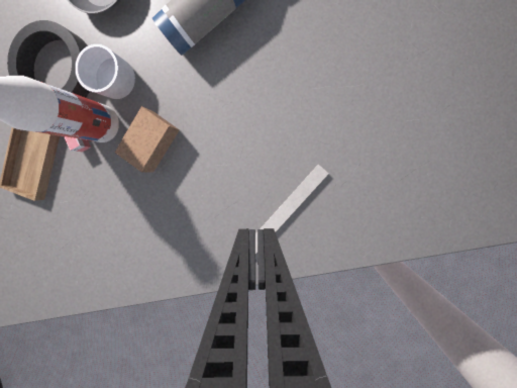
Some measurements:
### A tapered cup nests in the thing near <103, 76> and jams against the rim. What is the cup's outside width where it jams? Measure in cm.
About 4.8cm

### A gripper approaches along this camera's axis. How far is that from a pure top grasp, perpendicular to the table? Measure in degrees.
About 9°

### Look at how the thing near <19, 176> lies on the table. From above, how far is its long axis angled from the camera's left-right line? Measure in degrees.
About 72°

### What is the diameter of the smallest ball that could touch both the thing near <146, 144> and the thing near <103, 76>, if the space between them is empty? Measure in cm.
About 3.9cm

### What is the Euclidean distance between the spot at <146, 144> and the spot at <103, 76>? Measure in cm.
About 11.3cm

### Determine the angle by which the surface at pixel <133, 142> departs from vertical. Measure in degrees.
About 90°

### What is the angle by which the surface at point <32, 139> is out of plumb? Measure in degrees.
About 90°

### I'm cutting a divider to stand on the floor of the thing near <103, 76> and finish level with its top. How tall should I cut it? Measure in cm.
About 3.0cm

